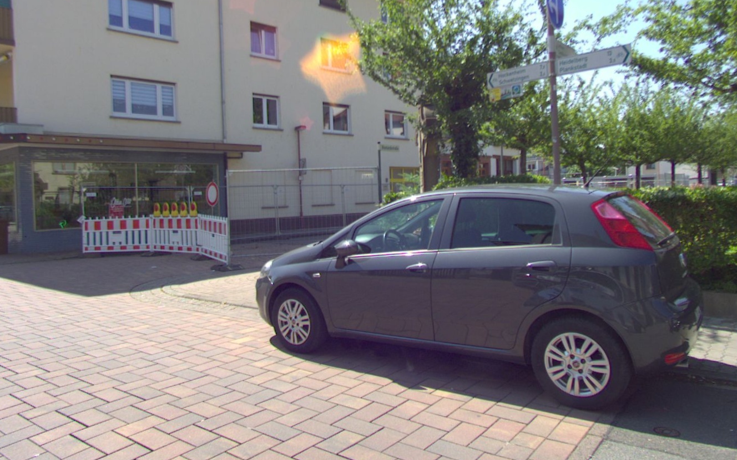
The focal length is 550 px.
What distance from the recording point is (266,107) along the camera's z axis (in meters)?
22.5

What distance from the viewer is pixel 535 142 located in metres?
14.7

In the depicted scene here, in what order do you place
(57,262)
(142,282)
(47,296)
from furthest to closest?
(57,262) → (142,282) → (47,296)

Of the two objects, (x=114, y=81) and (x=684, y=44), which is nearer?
(x=684, y=44)

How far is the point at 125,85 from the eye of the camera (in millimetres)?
18227

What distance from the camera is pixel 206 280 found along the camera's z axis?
10.0m

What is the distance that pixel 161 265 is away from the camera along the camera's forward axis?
41.9ft

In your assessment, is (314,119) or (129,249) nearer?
(129,249)

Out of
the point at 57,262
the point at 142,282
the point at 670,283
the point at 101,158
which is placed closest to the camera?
the point at 670,283

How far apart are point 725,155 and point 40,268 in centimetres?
2838

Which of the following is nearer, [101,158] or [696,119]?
[101,158]

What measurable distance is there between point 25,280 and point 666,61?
1106cm

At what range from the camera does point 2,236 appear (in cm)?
1578

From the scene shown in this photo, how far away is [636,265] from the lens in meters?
3.57

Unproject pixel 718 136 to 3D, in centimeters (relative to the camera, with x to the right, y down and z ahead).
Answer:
(1585, -416, 2573)

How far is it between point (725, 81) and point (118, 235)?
17068mm

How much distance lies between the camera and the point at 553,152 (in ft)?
57.8

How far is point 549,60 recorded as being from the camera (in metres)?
6.41

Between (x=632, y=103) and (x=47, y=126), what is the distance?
19.8 m

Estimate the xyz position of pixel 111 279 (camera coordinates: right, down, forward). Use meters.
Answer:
(-4.96, 0.92, 10.49)

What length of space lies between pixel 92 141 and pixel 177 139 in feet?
12.6

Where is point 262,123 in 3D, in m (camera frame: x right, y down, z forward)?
(-5.07, -4.96, 25.88)

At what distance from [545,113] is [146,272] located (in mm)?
10372
